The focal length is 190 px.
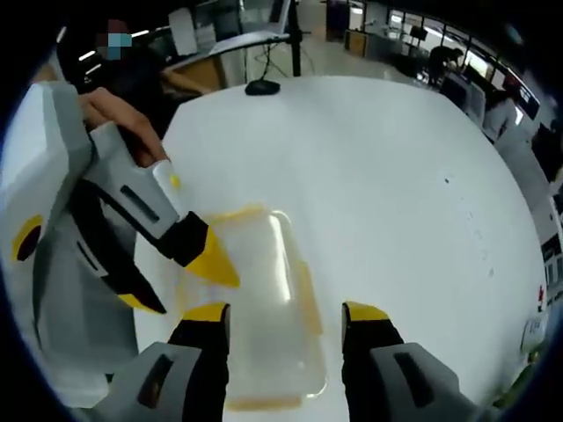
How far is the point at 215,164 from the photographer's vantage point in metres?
0.303

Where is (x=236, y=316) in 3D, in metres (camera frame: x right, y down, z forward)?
(-0.055, 0.117, 0.188)

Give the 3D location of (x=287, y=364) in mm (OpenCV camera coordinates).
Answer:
(4, 165, 159)

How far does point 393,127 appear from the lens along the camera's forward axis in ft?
1.112

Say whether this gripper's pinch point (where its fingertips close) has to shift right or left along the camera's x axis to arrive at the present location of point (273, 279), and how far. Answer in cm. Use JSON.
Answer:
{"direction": "left", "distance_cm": 2.4}

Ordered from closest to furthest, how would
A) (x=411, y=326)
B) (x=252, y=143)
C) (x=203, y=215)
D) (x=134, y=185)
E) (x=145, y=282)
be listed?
(x=134, y=185)
(x=145, y=282)
(x=411, y=326)
(x=203, y=215)
(x=252, y=143)

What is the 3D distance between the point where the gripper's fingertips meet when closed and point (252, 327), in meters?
0.101

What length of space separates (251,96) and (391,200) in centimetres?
43.6

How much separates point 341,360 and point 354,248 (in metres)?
0.139

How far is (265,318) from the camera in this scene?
7.36 inches

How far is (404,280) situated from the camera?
19.2cm

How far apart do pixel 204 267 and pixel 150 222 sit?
0.040 meters

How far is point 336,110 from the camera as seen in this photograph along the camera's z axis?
0.370 metres

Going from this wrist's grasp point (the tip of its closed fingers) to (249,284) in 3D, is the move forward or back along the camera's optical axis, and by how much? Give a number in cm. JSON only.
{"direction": "forward", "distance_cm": 7.9}

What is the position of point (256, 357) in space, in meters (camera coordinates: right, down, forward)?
(-0.031, 0.160, 0.164)

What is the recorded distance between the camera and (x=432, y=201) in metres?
0.242

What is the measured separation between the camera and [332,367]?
0.152 meters

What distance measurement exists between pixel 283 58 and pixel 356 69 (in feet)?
7.991

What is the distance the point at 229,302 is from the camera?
197 millimetres

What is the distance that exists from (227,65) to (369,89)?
69.23 inches

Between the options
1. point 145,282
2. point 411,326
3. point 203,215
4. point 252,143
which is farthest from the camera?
point 252,143

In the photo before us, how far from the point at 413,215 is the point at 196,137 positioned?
443mm

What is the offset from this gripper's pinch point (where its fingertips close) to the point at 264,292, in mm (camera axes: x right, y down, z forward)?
(-34, 33, 74)

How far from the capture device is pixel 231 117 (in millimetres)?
378

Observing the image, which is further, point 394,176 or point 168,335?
point 394,176

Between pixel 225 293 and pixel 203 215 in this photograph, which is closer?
pixel 225 293
